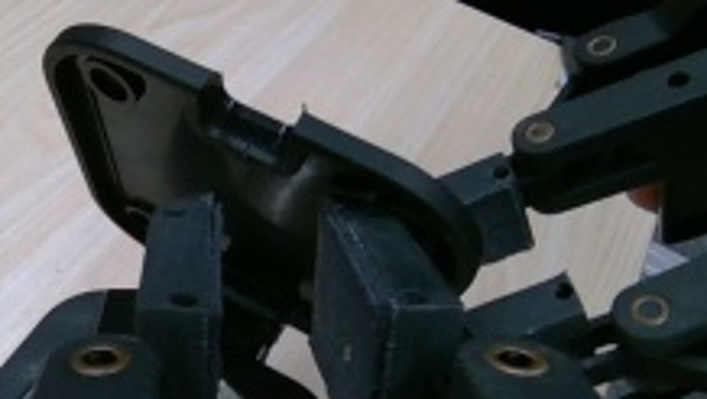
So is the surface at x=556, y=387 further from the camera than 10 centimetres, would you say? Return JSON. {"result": false}
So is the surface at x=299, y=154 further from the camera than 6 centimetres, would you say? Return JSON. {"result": true}
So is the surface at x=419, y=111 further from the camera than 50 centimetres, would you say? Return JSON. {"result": false}
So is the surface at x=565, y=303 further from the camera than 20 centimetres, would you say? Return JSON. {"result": false}
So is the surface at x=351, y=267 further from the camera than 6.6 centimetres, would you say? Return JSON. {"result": true}
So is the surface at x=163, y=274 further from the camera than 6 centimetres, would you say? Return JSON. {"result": true}
